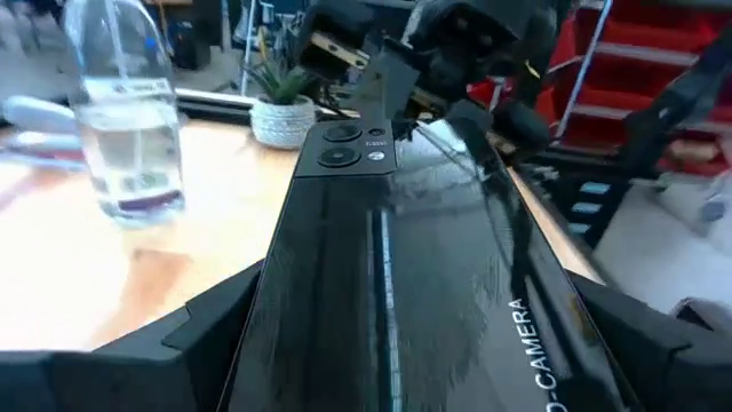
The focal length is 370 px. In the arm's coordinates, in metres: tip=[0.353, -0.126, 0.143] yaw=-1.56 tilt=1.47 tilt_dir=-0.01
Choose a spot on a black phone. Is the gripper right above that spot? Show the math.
Black phone: at (399, 275)
Going straight down, the gripper lands at: (403, 274)
Error right in the picture ≈ -0.003 m
Error up in the picture ≈ -0.012 m
Picture right, in the arm's axes = (cos(yaw), sin(yaw)) = (cos(-1.56), sin(-1.56)) = (0.011, -1.000)
Picture up, in the arm's axes = (-sin(yaw), cos(yaw)) = (1.000, 0.011)
Move = error right × picture right + error up × picture up = -0.003 × (0.011, -1.000) + (-0.012) × (1.000, 0.011) = (-0.012, 0.003) m
Goal = tip + move = (0.353, -0.126) + (-0.012, 0.003) = (0.341, -0.123) m
Length of the move = √((-0.012)² + 0.003²) = 0.012 m
Lined up (within 0.02 m)? 0.012 < 0.02, so yes
